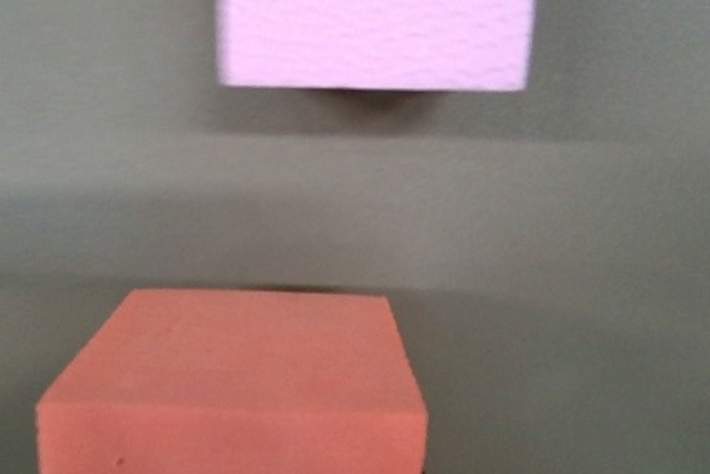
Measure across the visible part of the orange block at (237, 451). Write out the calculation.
Real span ~ 6.4 cm
Edges: (39, 451), (423, 451)
Span in pixels = 423 - 39 = 384 px
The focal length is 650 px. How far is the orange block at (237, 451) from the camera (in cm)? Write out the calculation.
Depth = focal length * real span / span in pixels = 650 * 6.4 / 384 = 10.8 cm
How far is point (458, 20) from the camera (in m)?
0.122
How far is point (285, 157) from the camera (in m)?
0.194
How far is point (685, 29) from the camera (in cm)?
17.2
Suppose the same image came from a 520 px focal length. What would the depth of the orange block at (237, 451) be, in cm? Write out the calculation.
Depth = focal length * real span / span in pixels = 520 * 6.4 / 384 = 8.7 cm
